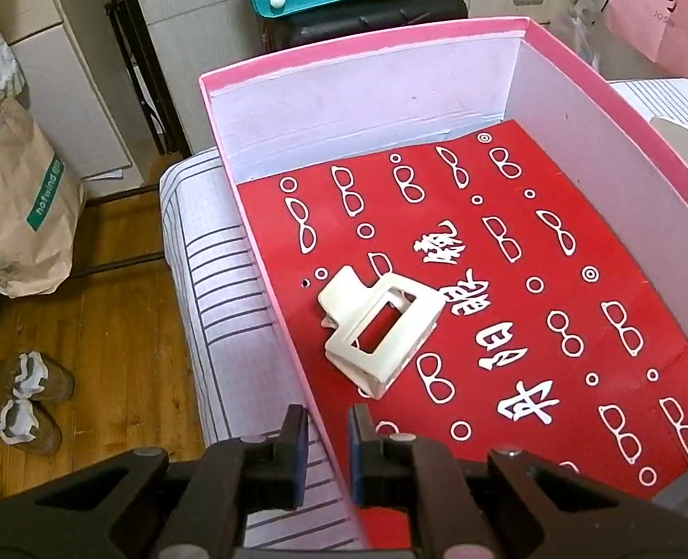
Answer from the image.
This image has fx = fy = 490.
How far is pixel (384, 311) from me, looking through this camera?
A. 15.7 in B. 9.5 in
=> B. 9.5 in
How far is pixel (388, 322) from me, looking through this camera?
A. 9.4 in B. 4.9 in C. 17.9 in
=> A. 9.4 in
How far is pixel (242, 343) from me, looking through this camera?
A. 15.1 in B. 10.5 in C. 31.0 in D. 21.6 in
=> B. 10.5 in
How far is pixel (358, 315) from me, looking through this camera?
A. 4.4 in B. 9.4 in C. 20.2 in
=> B. 9.4 in
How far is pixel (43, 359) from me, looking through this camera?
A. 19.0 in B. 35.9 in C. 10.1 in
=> B. 35.9 in
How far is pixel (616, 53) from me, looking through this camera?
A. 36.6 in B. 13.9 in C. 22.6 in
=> A. 36.6 in
